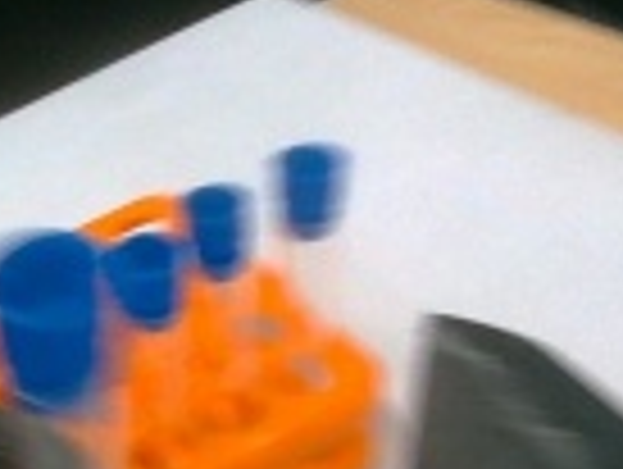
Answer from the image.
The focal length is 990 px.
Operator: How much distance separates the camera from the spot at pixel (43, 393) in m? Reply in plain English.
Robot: Approximately 0.120 meters.
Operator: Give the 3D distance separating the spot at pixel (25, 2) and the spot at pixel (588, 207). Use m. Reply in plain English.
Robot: Close to 0.895 meters.
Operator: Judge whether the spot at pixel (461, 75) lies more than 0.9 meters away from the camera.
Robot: Nope.
